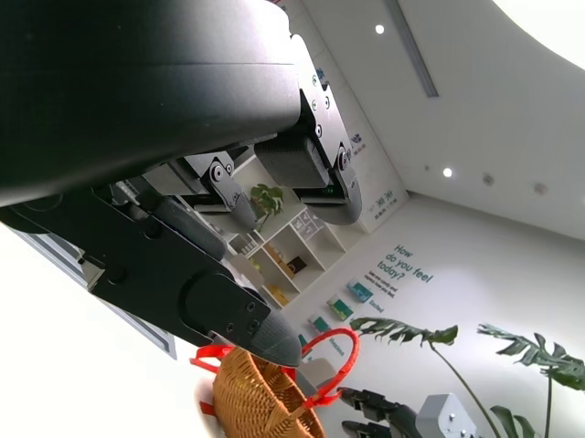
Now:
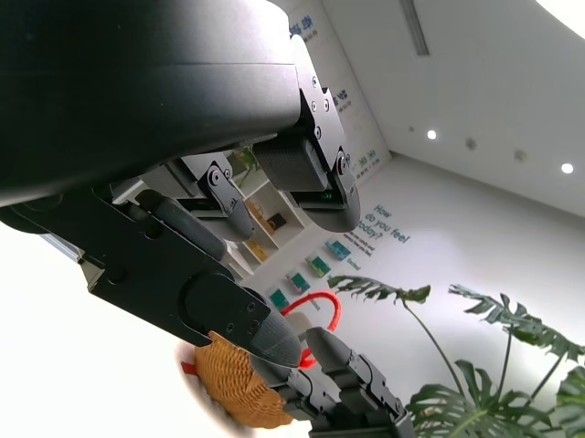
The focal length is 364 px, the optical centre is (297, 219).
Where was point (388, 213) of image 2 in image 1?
[409, 253]
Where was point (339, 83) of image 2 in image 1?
[353, 128]
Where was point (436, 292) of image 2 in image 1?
[464, 333]
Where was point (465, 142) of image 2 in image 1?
[483, 178]
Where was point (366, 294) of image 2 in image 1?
[391, 336]
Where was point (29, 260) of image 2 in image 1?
[59, 298]
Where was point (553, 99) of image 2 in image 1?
[567, 131]
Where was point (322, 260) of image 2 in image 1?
[344, 303]
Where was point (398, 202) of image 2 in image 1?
[418, 240]
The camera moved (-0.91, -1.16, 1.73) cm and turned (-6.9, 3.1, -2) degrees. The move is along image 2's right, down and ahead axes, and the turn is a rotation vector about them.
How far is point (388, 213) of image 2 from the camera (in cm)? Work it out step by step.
In image 1: (409, 253)
Lens distortion: small
Without the rotation = (409, 253) rotated by (6.9, -3.1, 2) degrees = (387, 212)
Parallax in x = 387 - 388 = -1 px, too small to triangulate
Estimated depth ≈ 384.6 cm
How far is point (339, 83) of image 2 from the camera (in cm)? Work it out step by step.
In image 1: (353, 128)
Lens distortion: small
Without the rotation = (353, 128) rotated by (6.9, -3.1, 2) degrees = (339, 82)
Parallax in y = 82 - 83 = -1 px, too small to triangulate
Estimated depth ≈ 391.0 cm
